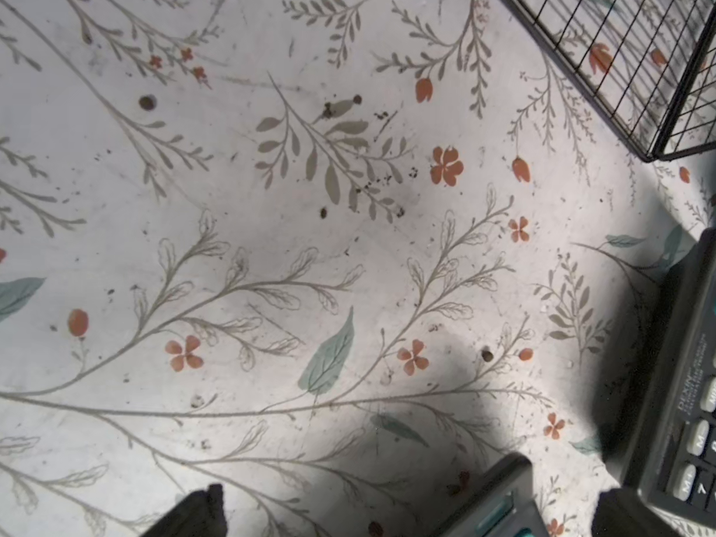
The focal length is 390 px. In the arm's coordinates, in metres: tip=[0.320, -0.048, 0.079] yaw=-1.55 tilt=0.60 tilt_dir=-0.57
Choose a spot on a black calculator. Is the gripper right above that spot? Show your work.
Black calculator: pixel (685, 451)
Going straight down, the gripper lands at: (343, 422)
Offset right in the picture ≈ 0.166 m
Offset up in the picture ≈ -0.023 m
Picture right, in the arm's axes = (cos(yaw), sin(yaw)) = (cos(-1.55), sin(-1.55)) = (0.021, -1.000)
Picture up, in the arm's axes = (-sin(yaw), cos(yaw)) = (1.000, 0.021)
Move = offset right × picture right + offset up × picture up = 0.166 × (0.021, -1.000) + (-0.023) × (1.000, 0.021) = (-0.020, -0.166) m
Target = tip + move = (0.320, -0.048) + (-0.020, -0.166) = (0.300, -0.214) m
Length of the move = √((-0.020)² + (-0.166)²) = 0.167 m
Lined up (within 0.02 m)? 0.167 ≥ 0.02, so no
